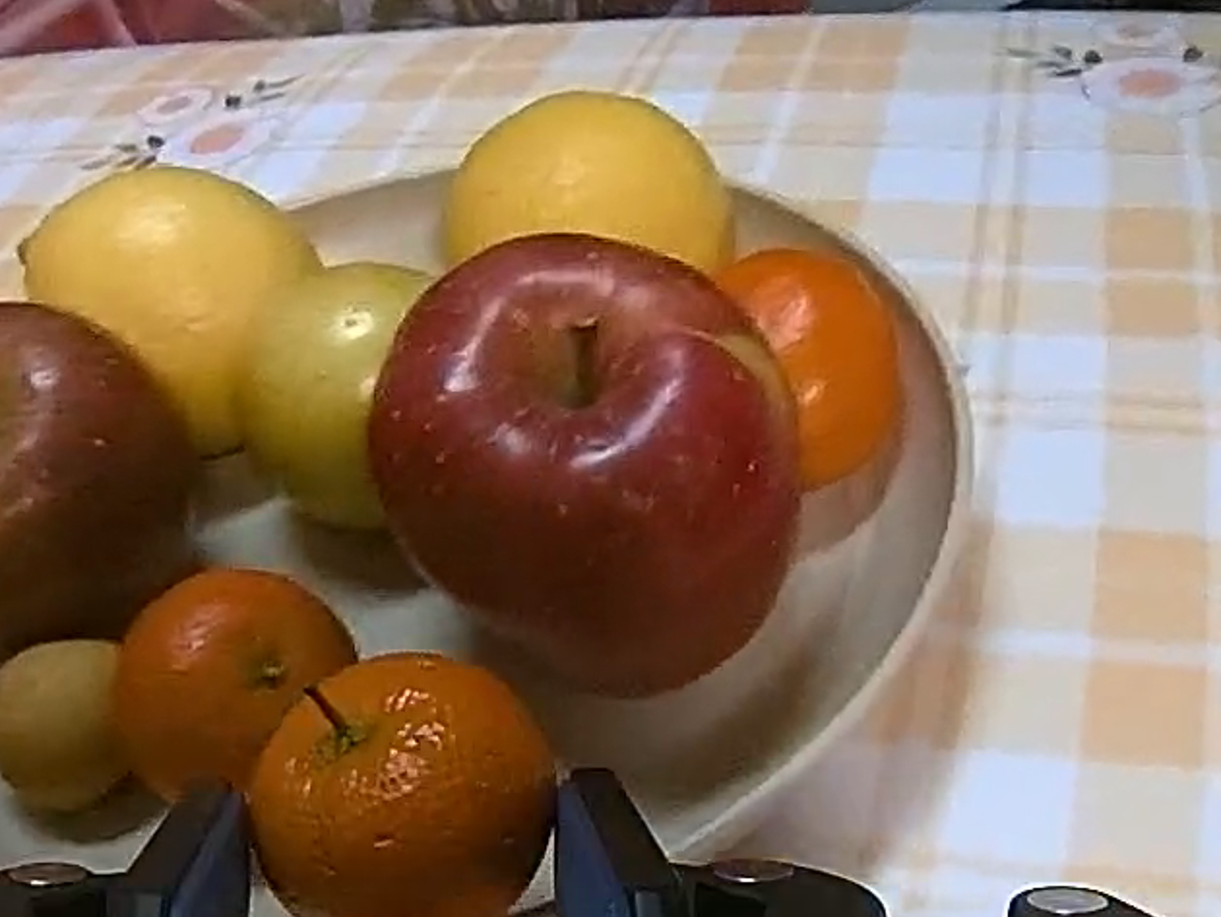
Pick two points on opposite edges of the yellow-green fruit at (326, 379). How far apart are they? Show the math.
Physical size ≈ 4.4 cm
Opposite edges: (303, 511), (348, 262)
Size in the image = √((348 - 303)² + (511 - 262)²) = 253 px
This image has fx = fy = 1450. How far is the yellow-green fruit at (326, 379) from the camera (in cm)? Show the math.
Depth = focal length × physical size / size in the image = 1450 × 4.4 / 253 = 25.2 cm
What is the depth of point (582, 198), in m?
0.24
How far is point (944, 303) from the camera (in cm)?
27.8
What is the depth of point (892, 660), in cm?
18.0
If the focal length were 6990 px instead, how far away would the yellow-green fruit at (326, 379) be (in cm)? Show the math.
Depth = focal length × physical size / size in the image = 6990 × 4.4 / 253 = 121.6 cm
